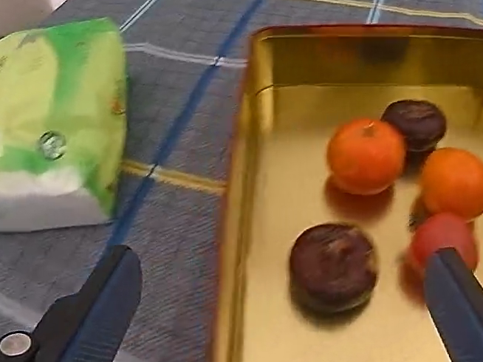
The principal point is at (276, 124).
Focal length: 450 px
Operator: What would the coordinates of the green tissue pack be in the camera's reference frame (x right, y down, z forward), in cm?
Robot: (-12.8, 0.9, 21.2)
